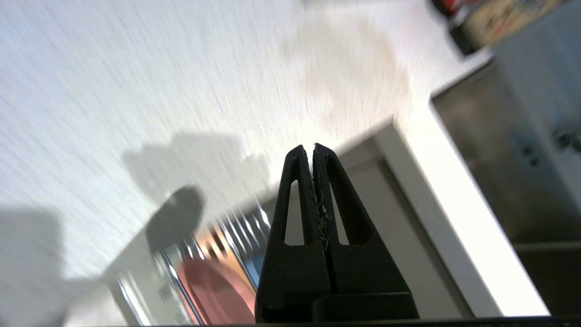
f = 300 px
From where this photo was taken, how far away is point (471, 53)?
0.468 m
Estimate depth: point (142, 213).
0.196 m
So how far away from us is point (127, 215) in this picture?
0.192 m
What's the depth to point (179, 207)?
0.208 m
